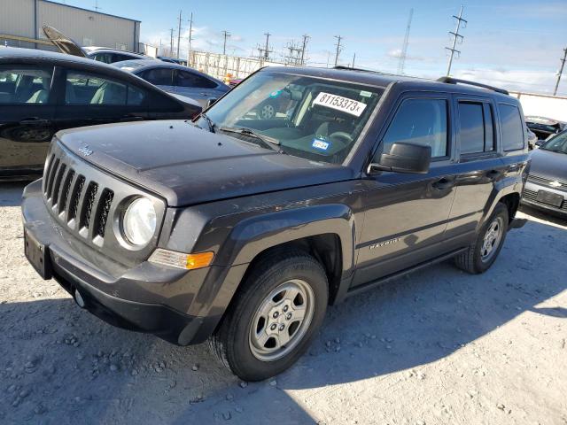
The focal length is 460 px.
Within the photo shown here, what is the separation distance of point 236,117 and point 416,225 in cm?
163

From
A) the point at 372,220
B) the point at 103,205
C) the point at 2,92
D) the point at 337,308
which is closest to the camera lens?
the point at 103,205

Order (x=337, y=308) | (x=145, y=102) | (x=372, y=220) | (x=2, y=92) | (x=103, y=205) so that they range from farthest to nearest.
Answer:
(x=145, y=102) > (x=2, y=92) > (x=337, y=308) > (x=372, y=220) > (x=103, y=205)

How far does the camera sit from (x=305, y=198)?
261 centimetres

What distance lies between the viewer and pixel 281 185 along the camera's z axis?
8.38 ft

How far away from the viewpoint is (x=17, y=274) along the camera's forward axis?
11.8 ft

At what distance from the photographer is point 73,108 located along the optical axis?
17.6ft

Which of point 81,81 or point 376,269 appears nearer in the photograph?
point 376,269

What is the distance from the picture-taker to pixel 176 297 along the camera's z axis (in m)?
2.20

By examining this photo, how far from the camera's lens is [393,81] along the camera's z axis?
11.1 ft

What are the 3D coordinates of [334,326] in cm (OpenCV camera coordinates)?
(39, 88, 357)

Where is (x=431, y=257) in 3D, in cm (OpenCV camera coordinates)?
(127, 39, 399)

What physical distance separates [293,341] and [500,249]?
3506mm

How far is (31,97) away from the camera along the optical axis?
518 centimetres

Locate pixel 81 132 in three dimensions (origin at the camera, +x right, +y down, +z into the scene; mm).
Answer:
(-1366, -541, 3123)

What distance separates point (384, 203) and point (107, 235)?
1773mm

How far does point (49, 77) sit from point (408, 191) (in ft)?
14.0

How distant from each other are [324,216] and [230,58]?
3913 centimetres

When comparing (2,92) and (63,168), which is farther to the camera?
(2,92)

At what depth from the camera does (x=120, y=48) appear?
49062mm

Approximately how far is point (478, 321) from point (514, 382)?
2.66 feet

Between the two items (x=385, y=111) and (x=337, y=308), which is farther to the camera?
(x=337, y=308)

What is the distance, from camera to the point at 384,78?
3.48 metres
